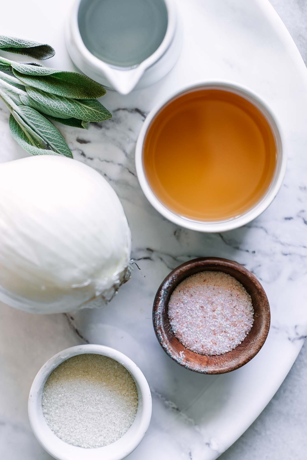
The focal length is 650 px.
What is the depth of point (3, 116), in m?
0.38
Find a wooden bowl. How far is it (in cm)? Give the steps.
Location: (219, 359)
Edge pixels: (158, 291), (263, 343)
Size in pixels = √((263 - 158)² + (343 - 291)²) = 117 px
Actual size ≈ 6.6 cm
Distance = focal length × actual size / size in pixels = 650 × 6.6 / 117 = 36.7 cm
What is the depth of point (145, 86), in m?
0.37
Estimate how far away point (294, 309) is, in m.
0.39
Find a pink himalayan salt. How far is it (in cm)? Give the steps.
Location: (210, 313)
Edge pixels: (172, 293), (248, 331)
Size in pixels = √((248 - 172)² + (331 - 293)²) = 85 px
Actual size ≈ 5.0 cm
Distance = focal length × actual size / size in pixels = 650 × 5.0 / 85 = 38.2 cm
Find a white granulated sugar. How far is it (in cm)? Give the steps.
Location: (89, 401)
Edge pixels: (43, 415), (135, 386)
Size in pixels = √((135 - 43)² + (415 - 386)²) = 96 px
Actual size ≈ 5.5 cm
Distance = focal length × actual size / size in pixels = 650 × 5.5 / 96 = 37.2 cm
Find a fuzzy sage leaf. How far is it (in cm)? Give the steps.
Location: (58, 82)
Edge pixels: (13, 70), (104, 93)
Size in pixels = √((104 - 13)² + (93 - 70)²) = 94 px
Actual size ≈ 5.3 cm
Distance = focal length × actual size / size in pixels = 650 × 5.3 / 94 = 36.6 cm
